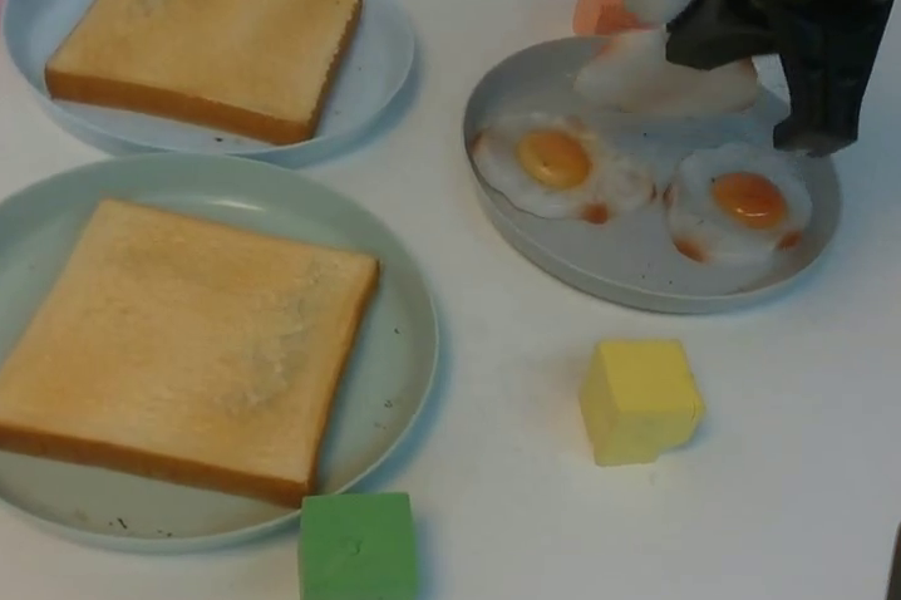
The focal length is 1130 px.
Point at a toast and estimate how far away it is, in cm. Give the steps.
Pixel: (166, 380)
Endpoints: (31, 319), (336, 386)
Span in the image = √((336 - 31)² + (386 - 319)²) = 312 px
Actual span ≈ 10.8 cm
Distance from the camera = focal length × actual span / span in the image = 1130 × 10.8 / 312 = 39.1 cm
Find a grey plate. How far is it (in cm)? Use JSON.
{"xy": [111, 508], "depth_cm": 37.8}
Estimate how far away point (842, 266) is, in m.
0.546
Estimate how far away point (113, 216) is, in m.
0.444
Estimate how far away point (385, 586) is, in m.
0.349
